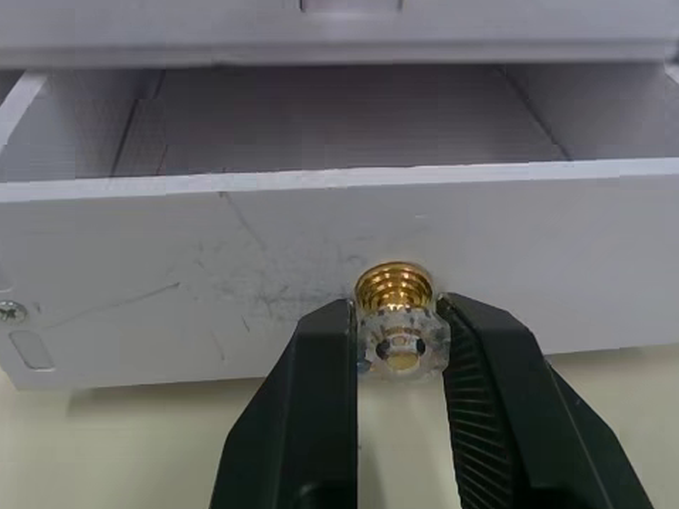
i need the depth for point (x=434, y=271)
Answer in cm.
It's roughly 9.4 cm from the lens.
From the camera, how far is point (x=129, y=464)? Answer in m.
About 0.105 m.
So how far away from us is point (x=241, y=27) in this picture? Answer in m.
About 0.095 m from the camera.
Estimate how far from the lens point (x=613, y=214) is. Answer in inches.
Its depth is about 3.5 in.
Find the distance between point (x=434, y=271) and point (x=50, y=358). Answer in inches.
roughly 2.8 in
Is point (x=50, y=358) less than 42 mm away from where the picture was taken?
No
